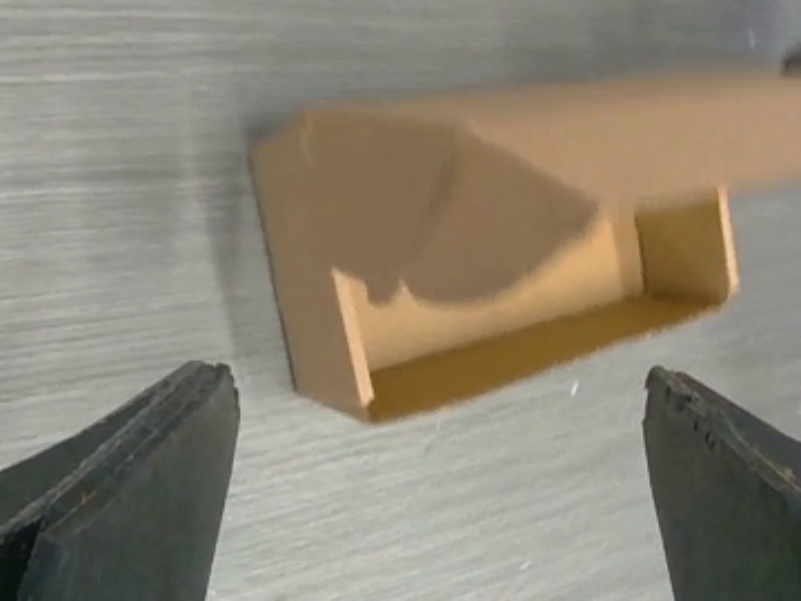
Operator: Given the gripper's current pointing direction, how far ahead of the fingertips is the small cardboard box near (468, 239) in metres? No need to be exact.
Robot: ~0.05 meters
